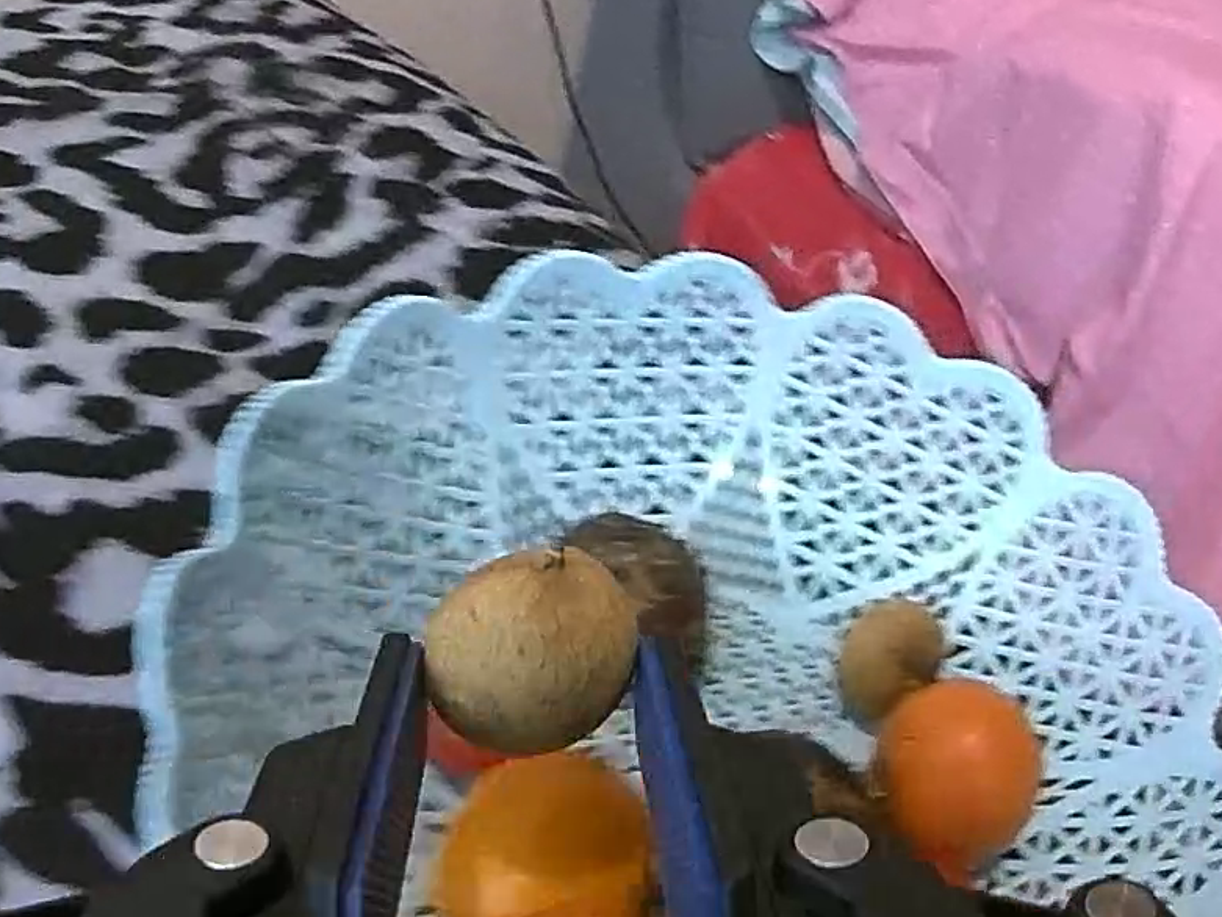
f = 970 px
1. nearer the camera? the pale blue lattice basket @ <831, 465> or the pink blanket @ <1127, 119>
the pale blue lattice basket
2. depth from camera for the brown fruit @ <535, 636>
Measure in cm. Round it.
~11cm
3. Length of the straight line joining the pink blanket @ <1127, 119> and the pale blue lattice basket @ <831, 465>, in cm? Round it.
~78cm
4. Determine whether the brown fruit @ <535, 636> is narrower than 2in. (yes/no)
yes
